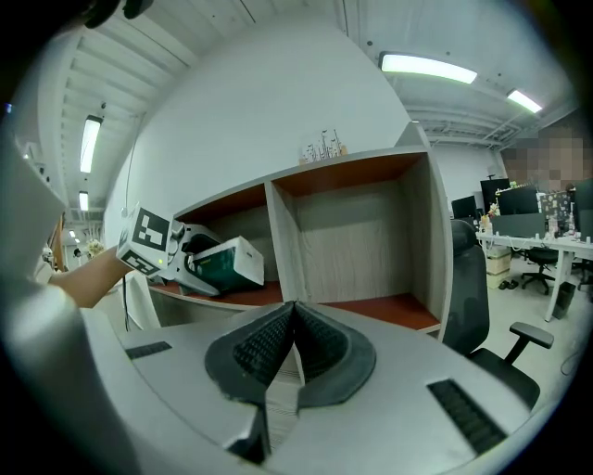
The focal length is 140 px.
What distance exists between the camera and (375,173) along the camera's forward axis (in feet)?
0.766

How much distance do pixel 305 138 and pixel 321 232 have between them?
9.84 inches

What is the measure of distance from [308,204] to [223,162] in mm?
327

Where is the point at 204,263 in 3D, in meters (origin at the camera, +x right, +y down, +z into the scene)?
(-0.184, 0.057, 0.248)

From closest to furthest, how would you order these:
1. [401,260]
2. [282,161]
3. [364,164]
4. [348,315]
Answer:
1. [348,315]
2. [364,164]
3. [401,260]
4. [282,161]

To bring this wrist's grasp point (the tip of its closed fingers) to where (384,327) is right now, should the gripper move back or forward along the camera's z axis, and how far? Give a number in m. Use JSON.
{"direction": "back", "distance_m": 0.043}

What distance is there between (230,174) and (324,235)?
34.4cm

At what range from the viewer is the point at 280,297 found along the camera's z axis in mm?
258

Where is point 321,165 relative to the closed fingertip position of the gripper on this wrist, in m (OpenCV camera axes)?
(0.044, -0.158, 0.091)

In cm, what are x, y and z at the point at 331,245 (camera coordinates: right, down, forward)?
(8.2, 2.4, 32.5)

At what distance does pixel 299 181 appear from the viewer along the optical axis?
0.803 feet

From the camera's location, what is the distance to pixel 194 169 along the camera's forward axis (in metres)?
0.458

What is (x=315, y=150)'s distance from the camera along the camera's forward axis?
0.965ft

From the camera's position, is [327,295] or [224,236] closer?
[327,295]

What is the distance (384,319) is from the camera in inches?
8.37

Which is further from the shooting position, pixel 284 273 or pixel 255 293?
pixel 255 293

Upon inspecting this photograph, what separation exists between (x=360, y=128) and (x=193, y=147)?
0.639m

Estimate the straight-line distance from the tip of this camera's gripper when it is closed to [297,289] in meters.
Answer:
0.156

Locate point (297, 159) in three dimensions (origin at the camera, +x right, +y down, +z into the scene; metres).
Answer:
(0.003, -0.196, 0.334)

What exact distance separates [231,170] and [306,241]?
1.069 feet

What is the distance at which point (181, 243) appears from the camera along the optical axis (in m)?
0.209

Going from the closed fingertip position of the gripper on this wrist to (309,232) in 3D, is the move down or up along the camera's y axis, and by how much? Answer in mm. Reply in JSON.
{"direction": "up", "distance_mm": 60}

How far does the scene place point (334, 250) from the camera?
324mm

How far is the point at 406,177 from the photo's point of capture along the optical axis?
0.237 metres

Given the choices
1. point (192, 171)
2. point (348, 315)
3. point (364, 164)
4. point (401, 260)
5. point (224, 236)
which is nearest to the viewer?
point (348, 315)

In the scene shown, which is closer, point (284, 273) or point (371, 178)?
point (284, 273)

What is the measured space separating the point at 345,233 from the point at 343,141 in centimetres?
23.0
